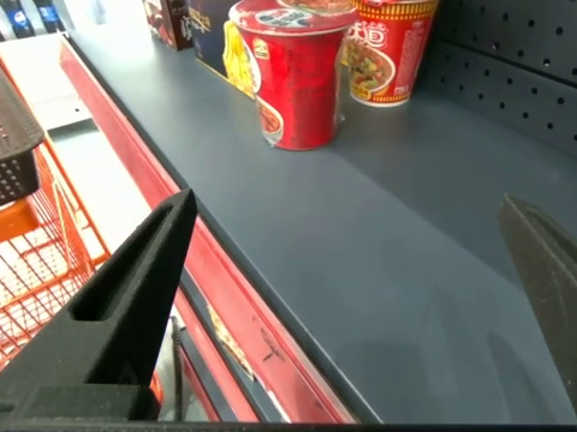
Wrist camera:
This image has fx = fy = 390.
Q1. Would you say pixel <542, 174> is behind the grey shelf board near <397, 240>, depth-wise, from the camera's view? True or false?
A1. True.

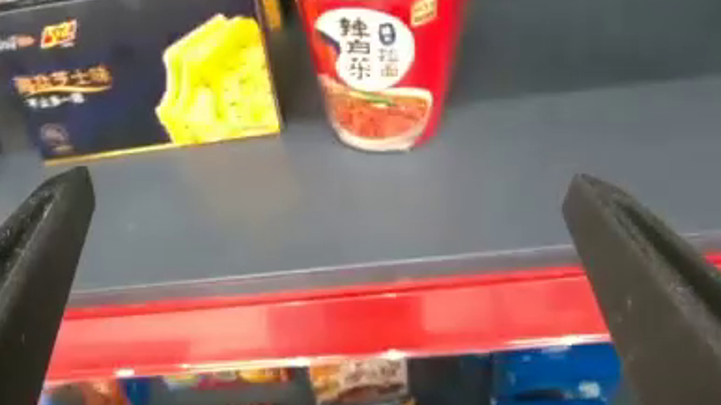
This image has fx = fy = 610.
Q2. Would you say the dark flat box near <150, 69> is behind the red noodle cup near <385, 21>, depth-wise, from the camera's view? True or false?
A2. True.

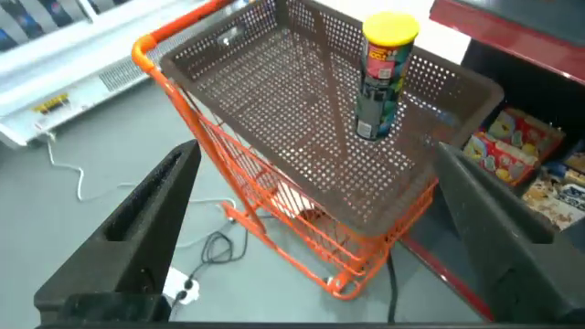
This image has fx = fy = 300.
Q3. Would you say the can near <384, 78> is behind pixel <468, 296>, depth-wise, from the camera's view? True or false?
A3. False.

